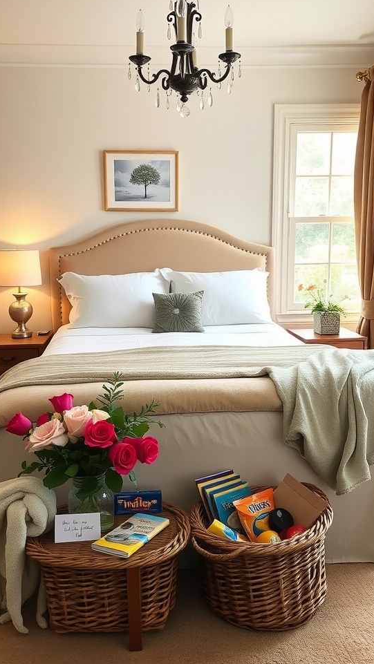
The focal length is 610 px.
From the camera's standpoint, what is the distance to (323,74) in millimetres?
4470

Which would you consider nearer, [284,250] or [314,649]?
[314,649]

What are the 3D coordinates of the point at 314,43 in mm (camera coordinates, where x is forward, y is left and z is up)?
(4248, -880, 1994)

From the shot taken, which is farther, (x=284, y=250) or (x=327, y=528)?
(x=284, y=250)

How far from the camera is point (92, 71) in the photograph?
4.32 meters

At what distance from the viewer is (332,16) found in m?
3.73

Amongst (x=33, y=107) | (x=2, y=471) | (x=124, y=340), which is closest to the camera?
(x=2, y=471)

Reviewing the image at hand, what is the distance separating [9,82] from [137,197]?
3.88ft

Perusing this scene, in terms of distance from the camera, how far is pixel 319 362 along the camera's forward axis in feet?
8.32

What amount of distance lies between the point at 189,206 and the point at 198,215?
0.32ft

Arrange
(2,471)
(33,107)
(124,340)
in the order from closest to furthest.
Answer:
(2,471), (124,340), (33,107)

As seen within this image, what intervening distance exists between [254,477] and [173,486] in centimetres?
31

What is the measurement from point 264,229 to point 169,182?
2.61 feet

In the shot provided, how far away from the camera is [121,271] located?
4425 mm

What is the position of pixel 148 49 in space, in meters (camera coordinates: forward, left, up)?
(4.22, 0.26, 1.94)

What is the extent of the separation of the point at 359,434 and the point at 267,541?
1.75 feet

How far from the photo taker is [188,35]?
2.61 m

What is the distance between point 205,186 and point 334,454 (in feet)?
8.99

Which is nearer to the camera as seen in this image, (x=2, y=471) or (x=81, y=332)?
(x=2, y=471)

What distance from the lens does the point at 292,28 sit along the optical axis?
3934 millimetres

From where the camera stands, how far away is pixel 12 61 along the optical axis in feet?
13.9

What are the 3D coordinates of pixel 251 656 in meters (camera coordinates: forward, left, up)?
(1.91, -0.20, -1.01)

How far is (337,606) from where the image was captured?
214cm
